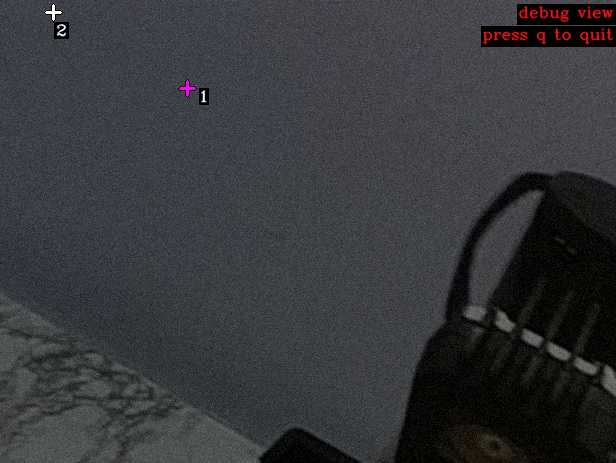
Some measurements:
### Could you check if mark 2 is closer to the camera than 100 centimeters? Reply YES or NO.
YES

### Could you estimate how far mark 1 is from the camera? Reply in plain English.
The camera is separated from mark 1 by 68.2 centimeters.

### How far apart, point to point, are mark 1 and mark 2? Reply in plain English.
As the crow flies, mark 1 to mark 2 is 16.5 centimeters.

